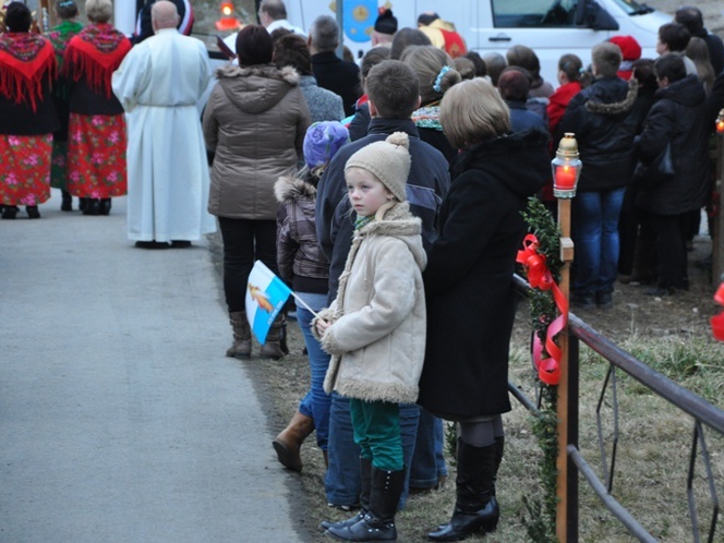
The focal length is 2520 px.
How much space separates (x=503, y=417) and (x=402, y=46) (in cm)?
326

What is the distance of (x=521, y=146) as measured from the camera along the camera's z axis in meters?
8.60

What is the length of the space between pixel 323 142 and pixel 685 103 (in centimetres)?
869

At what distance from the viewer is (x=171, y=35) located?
1938 cm

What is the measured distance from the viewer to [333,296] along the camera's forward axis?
31.3ft

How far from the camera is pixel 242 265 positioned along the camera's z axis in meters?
14.4

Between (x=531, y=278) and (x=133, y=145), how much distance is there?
1222 cm

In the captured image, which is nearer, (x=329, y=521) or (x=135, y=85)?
(x=329, y=521)

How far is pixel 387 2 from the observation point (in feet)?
90.1

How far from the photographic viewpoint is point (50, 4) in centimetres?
3075

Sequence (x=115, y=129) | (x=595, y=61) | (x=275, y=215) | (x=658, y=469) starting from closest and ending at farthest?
1. (x=658, y=469)
2. (x=275, y=215)
3. (x=595, y=61)
4. (x=115, y=129)

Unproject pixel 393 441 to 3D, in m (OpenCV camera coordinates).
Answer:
(0.11, 0.60, 8.84)

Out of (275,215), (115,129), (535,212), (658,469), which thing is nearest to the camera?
(535,212)

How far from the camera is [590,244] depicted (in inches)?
728

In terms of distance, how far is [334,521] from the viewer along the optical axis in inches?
380

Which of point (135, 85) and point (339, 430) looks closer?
point (339, 430)

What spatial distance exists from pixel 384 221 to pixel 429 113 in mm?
2616

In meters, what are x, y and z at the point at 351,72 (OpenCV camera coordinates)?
(-0.07, -1.40, 17.72)

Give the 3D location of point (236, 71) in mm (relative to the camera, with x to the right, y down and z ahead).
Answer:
(-724, -1151, 14488)

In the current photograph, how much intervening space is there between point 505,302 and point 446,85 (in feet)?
7.73

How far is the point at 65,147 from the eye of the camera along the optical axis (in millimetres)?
23468

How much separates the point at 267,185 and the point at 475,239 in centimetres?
625

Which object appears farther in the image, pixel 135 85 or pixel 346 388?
pixel 135 85
